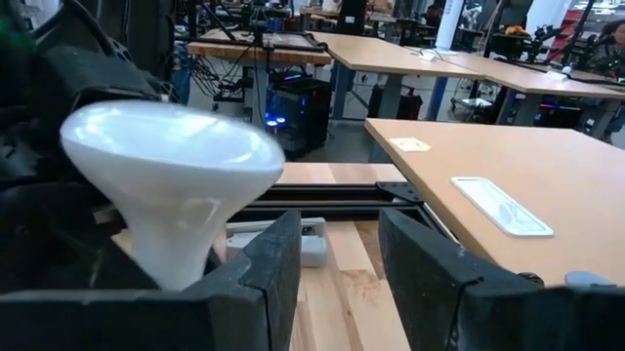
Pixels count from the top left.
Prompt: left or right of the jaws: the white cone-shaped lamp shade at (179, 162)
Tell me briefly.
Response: Should be left.

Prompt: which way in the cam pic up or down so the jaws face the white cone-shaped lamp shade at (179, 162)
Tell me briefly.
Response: Up, toward the white cone-shaped lamp shade at (179, 162).

